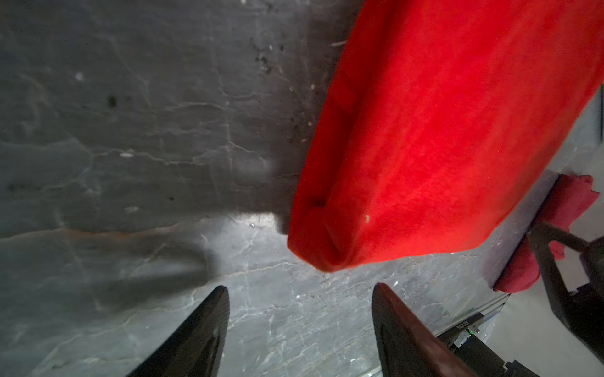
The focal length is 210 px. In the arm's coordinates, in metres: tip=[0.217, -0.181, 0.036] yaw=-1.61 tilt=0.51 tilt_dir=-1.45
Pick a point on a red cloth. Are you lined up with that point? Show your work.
Red cloth: pixel (464, 84)
Spot straight below the gripper: (275, 260)
Error right in the picture ≈ 0.083 m
Error up in the picture ≈ 0.083 m
Picture right, in the arm's axes = (cos(yaw), sin(yaw)) = (cos(-1.61), sin(-1.61)) = (-0.039, -0.999)
Picture up, in the arm's axes = (-sin(yaw), cos(yaw)) = (0.999, -0.039)
Move = error right × picture right + error up × picture up = 0.083 × (-0.039, -0.999) + 0.083 × (0.999, -0.039) = (0.080, -0.086) m
New position = tip + move = (0.217, -0.181) + (0.080, -0.086) = (0.297, -0.267) m
Distance to move = √(0.080² + (-0.086)²) = 0.117 m
Lined up (within 0.02 m)? 0.117 ≥ 0.02, so no
